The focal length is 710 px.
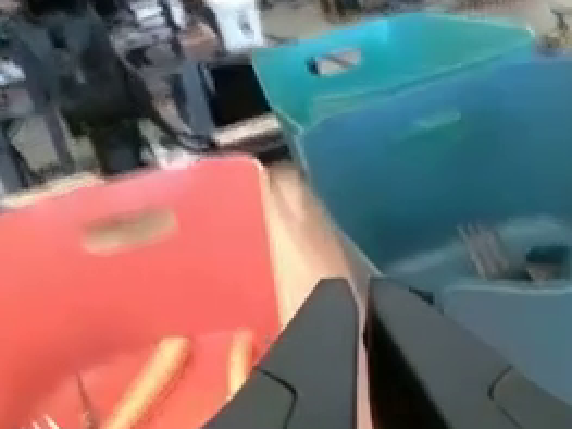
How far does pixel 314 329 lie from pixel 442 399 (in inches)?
0.81

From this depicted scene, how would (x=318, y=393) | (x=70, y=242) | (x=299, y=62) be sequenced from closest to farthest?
1. (x=318, y=393)
2. (x=70, y=242)
3. (x=299, y=62)

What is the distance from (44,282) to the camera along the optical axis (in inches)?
16.78

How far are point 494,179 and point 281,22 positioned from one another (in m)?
4.523

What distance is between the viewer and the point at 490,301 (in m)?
0.215

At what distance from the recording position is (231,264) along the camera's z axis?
0.428m

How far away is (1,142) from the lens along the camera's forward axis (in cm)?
194.7

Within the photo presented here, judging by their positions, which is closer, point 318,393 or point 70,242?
point 318,393

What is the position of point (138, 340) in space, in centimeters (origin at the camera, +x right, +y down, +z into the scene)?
(-9.2, 7.8, 44.4)

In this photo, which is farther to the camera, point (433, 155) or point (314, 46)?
point (314, 46)

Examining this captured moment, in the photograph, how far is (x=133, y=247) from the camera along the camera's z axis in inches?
16.86

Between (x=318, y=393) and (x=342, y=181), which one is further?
(x=342, y=181)

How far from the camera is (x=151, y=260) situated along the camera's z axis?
43.2 centimetres

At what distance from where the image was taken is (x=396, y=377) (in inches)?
3.23

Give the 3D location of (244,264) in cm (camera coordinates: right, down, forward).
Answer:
(-2.5, 3.0, 42.5)

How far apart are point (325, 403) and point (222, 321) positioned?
0.380 meters

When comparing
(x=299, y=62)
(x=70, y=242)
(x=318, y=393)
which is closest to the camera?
(x=318, y=393)

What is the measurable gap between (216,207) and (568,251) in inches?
8.63

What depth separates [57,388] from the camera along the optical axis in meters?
0.432

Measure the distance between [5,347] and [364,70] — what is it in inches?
18.78

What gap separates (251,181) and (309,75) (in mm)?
361

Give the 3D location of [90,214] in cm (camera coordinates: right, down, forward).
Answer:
(-11.7, 0.0, 42.2)

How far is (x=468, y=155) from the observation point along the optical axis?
0.470 metres
